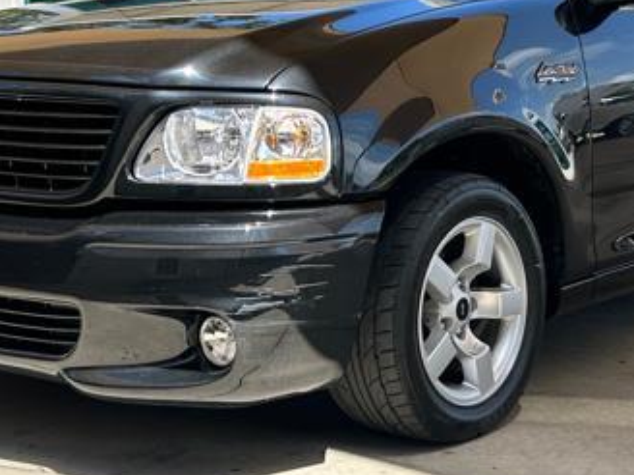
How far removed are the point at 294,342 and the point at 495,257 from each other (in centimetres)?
83

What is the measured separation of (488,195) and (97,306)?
1.16 metres

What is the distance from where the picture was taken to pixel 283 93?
3563 mm

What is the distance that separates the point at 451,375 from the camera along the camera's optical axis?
13.7 ft

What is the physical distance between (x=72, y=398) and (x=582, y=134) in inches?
72.5

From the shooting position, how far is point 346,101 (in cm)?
363

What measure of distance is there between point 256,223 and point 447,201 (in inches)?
24.4

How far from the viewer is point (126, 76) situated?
11.9ft

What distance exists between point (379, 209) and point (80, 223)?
0.77 m

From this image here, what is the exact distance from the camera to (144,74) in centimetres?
361

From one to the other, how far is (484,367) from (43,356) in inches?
50.6

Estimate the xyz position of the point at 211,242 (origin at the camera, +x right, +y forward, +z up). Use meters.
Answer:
(-0.26, 3.48, -0.01)

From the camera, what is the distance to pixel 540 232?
14.5 feet

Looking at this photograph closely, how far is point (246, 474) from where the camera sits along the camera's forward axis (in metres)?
3.96

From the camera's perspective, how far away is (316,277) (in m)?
3.55

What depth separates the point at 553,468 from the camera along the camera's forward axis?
3.98 metres

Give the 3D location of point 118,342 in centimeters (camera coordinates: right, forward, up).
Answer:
(-50, 360, -26)

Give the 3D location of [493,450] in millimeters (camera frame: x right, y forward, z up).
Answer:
(514, 4125, -619)
